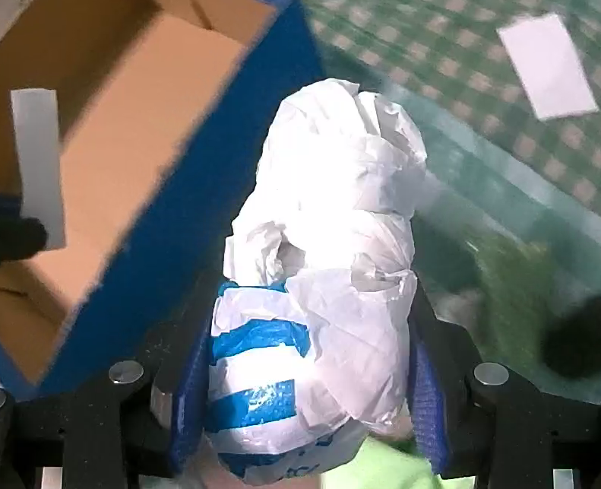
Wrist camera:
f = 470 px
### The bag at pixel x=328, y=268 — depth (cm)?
10.1 centimetres

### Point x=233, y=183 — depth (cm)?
31.7 centimetres

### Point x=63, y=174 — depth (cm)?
38.8 centimetres

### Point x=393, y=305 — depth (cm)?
10.0 centimetres

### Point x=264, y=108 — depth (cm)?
29.4 centimetres

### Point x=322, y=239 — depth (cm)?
10.4 centimetres

